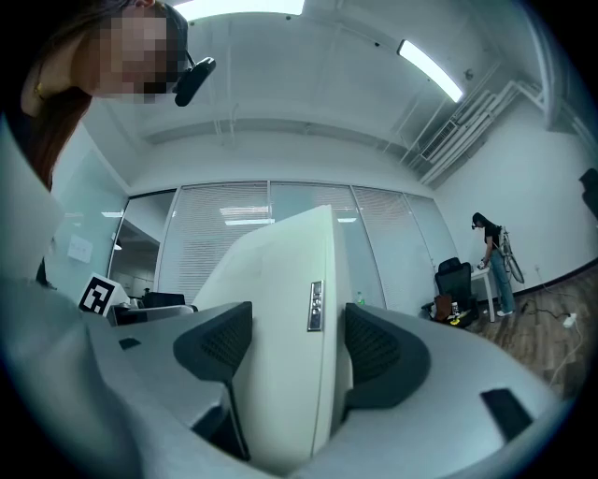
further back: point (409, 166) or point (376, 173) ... point (409, 166)
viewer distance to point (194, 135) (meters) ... 1.66
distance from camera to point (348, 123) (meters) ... 1.82
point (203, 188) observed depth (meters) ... 1.40
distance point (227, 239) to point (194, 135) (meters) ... 2.00
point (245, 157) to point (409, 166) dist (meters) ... 3.33
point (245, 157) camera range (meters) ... 1.66
